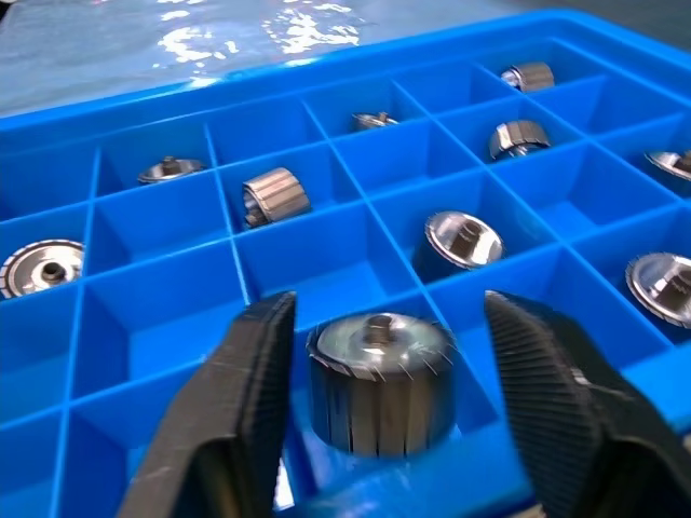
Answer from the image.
Query: What's the minimum gripper opening that fits around the metal roller at x=380, y=366 (mm)? Number only.
Result: 33
Query: Where along the depth axis is the metal roller at x=380, y=366, counting from the camera (mm)? Number only.
Result: 92
